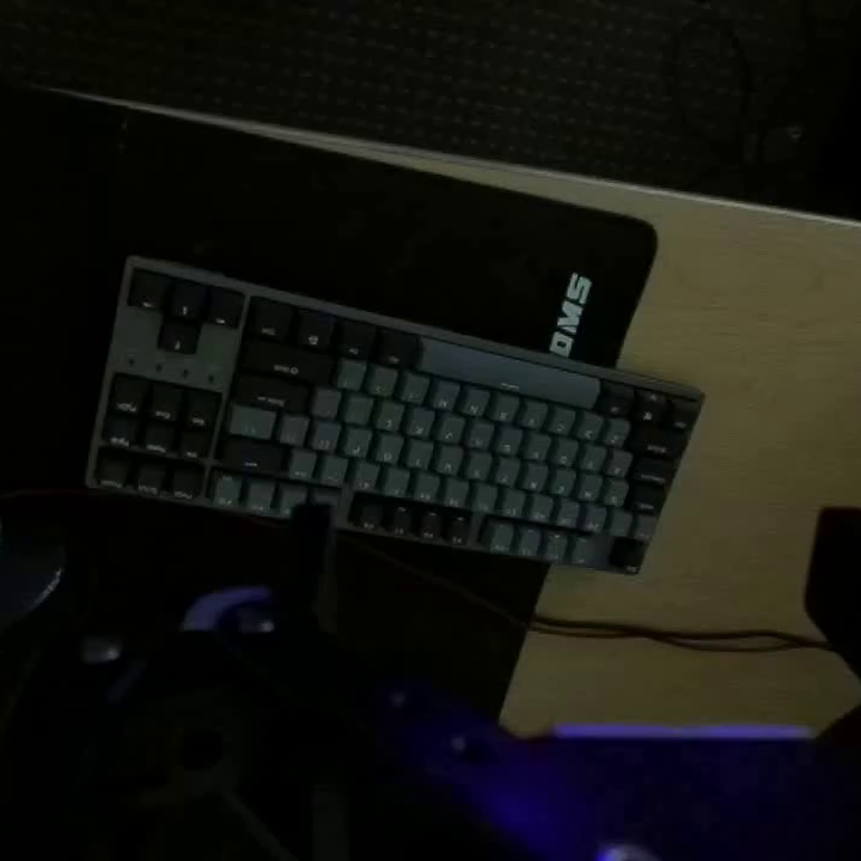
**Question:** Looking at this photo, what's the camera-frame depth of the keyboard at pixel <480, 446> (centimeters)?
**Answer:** The distance between the lens and the keyboard at pixel <480, 446> is 53.5 cm.

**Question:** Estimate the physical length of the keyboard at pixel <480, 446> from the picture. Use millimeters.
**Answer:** Measured along its longest side, the keyboard at pixel <480, 446> is about 355 mm.

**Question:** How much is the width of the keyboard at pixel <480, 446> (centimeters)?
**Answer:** The real-world width of the keyboard at pixel <480, 446> is close to 13.4 cm.

